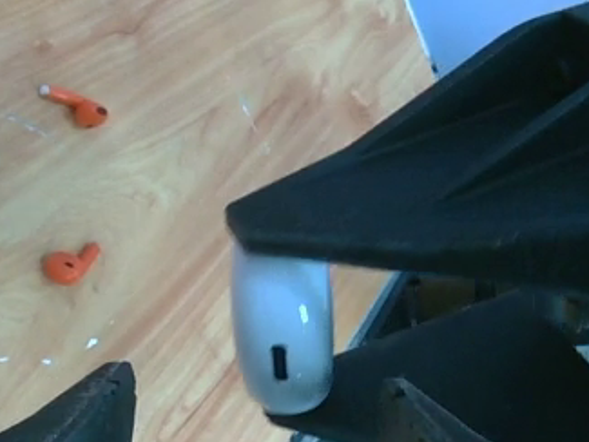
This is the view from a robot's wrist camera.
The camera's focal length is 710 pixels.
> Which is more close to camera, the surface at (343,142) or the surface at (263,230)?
surface at (263,230)
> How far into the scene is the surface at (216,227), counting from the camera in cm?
41
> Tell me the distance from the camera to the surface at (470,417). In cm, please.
16
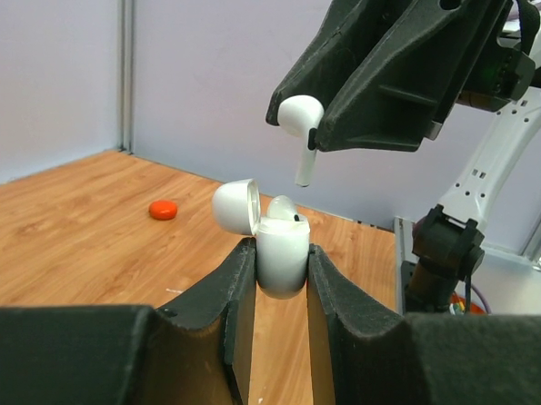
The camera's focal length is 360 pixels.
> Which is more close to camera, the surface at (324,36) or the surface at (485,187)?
surface at (324,36)
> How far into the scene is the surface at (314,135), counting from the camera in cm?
12
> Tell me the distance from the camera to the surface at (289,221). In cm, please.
13
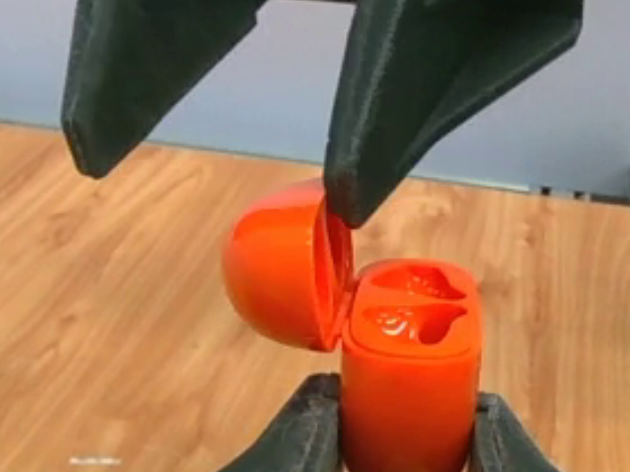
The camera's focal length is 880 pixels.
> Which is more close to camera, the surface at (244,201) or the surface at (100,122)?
surface at (100,122)
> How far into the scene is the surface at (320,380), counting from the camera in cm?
14
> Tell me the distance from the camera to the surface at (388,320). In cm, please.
12
